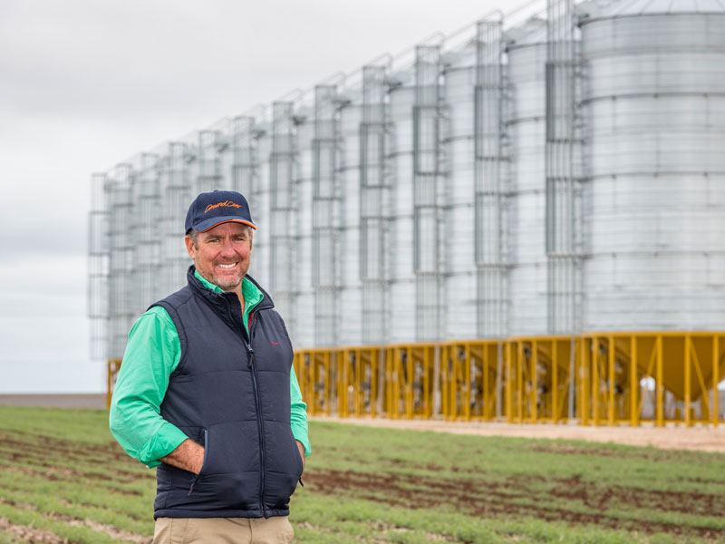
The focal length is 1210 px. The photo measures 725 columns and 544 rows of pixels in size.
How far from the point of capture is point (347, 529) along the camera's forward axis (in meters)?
15.0

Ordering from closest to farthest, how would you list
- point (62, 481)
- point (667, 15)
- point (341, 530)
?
point (341, 530), point (62, 481), point (667, 15)

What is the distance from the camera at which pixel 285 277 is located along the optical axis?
7013 cm

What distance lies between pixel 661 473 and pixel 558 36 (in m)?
24.0

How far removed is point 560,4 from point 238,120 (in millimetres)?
34377

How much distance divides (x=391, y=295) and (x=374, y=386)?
5164 mm

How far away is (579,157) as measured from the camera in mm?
43051

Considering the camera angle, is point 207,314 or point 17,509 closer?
point 207,314

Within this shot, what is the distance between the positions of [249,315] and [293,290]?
64.9 metres

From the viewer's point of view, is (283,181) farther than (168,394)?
Yes

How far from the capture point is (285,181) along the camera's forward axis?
6969cm

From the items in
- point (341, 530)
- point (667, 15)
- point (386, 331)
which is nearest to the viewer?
point (341, 530)

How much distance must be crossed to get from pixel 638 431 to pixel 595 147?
10200mm

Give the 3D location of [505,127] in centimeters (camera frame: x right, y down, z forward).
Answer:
(575, -582, 4880)

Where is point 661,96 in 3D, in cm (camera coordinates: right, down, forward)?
(1019, -599, 4133)

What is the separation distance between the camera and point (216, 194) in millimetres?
5079

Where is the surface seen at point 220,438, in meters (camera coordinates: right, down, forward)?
(-0.55, 0.65, 4.74)

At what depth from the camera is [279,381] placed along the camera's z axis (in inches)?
197

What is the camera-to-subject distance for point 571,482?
23338 mm

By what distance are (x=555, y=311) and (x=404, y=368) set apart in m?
15.8

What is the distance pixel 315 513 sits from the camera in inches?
656

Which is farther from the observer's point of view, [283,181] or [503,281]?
[283,181]

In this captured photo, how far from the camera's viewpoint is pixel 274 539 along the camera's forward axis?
4883mm
